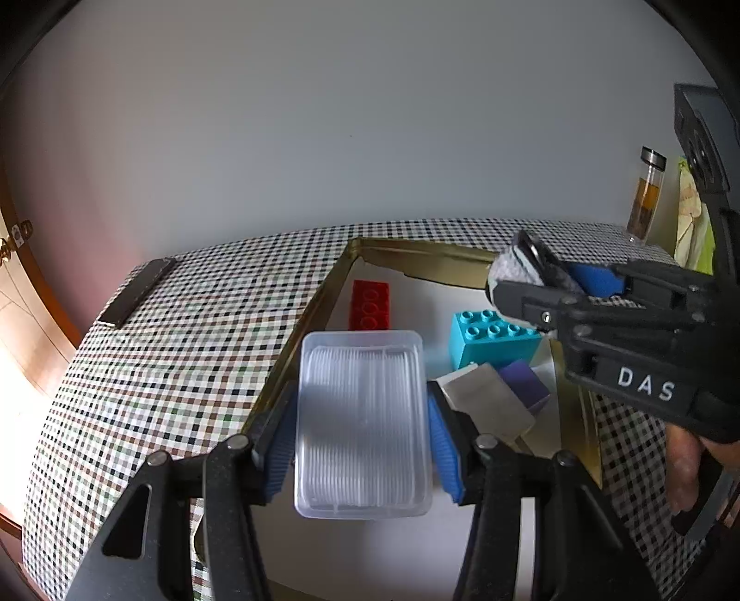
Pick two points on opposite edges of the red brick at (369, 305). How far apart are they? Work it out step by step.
True size ~ 3.1 cm
Edges: (350, 305), (389, 305)
Size in pixels = 389 - 350 = 39 px
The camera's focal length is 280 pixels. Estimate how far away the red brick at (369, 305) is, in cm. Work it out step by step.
Depth = focal length * true size / size in pixels = 280 * 3.1 / 39 = 22.3 cm
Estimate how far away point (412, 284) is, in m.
0.272
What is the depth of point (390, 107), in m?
0.309
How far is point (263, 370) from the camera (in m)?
0.221
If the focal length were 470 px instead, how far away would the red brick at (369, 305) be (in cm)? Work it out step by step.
Depth = focal length * true size / size in pixels = 470 * 3.1 / 39 = 37.4 cm
